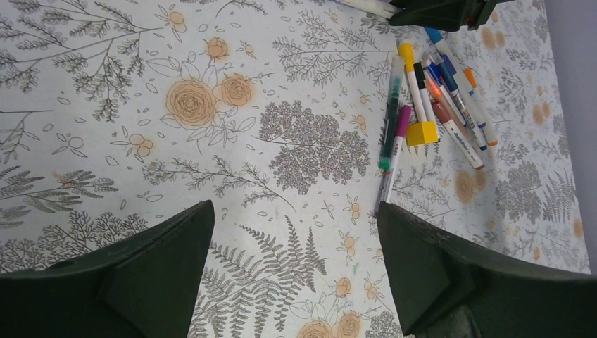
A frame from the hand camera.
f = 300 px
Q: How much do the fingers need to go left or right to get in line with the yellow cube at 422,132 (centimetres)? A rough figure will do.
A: 14 centimetres to the right.
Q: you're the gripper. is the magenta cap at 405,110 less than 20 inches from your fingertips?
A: Yep.
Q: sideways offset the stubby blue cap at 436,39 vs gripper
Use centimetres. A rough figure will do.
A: 19 centimetres to the right.
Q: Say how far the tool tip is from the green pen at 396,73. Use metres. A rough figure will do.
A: 0.28 metres.
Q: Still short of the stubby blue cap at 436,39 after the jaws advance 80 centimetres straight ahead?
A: Nope.
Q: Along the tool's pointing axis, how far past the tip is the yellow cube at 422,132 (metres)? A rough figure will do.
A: 0.18 metres.
